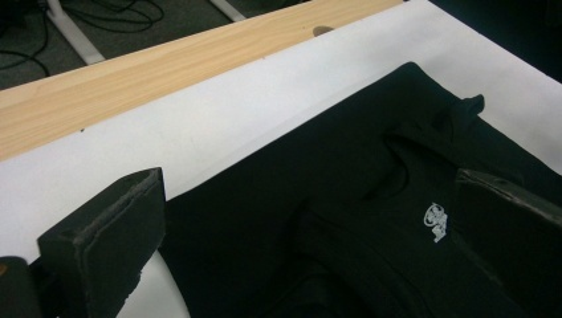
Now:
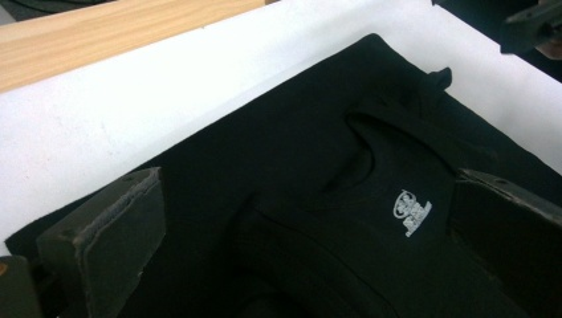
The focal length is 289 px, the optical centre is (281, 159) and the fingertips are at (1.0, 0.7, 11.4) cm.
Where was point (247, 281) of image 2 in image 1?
[304, 264]
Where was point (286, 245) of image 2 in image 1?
[336, 239]
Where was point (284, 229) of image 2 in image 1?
[334, 227]
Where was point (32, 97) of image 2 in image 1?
[142, 115]
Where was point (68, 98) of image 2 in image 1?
[166, 117]
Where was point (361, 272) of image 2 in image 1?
[394, 265]
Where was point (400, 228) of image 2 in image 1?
[429, 234]
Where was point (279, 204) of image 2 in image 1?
[328, 207]
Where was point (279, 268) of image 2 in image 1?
[330, 255]
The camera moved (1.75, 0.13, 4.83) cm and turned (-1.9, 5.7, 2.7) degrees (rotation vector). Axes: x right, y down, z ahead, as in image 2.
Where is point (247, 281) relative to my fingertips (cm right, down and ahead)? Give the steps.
In image 1: (304, 264)
Lens distortion: small
With the camera's turn undone = (304, 264) rotated by (1.9, -5.7, -2.7) degrees = (280, 252)
Parallax in x = 280 - 247 = 33 px
Pixels from centre = 280 - 281 = -1 px
Depth = (focal length · move right - pixels from centre · move ahead) / parallax = (289 · 1.75 - (-1) · 4.83) / 33 = (505.75 - (-4.83)) / 33 = 510.58 / 33 = 15.5 cm
Right of the camera = (x - centre x) · depth / focal length = (247 - 281) · 15.5 / 289 = -1.8 cm
Down from the camera = (y - centre y) · depth / focal length = (281 - 159) · 15.5 / 289 = 6.5 cm
From the fingertips = (right, down, depth) - fingertips = (-1.8, 6.5, 15.5) - (1.0, 0.7, 11.4) = (-2.8, 5.8, 4.1) cm
Would the fingertips close on that exact spot? no
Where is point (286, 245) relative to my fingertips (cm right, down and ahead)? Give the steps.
In image 1: (336, 239)
Lens distortion: small
With the camera's turn undone = (336, 239) rotated by (1.9, -5.7, -2.7) degrees = (310, 226)
Parallax in x = 310 - 286 = 24 px
Pixels from centre = 310 - 281 = 29 px
Depth = (focal length · move right - pixels from centre · move ahead) / parallax = (289 · 1.75 - 29 · 4.83) / 24 = (505.75 - 140.07) / 24 = 365.68 / 24 = 15.2 cm
Right of the camera = (x - centre x) · depth / focal length = (286 - 281) · 15.2 / 289 = 0.3 cm
Down from the camera = (y - centre y) · depth / focal length = (245 - 159) · 15.2 / 289 = 4.5 cm
From the fingertips = (right, down, depth) - fingertips = (0.3, 4.5, 15.2) - (1.0, 0.7, 11.4) = (-0.7, 3.8, 3.8) cm
Would the fingertips close on that exact spot? no
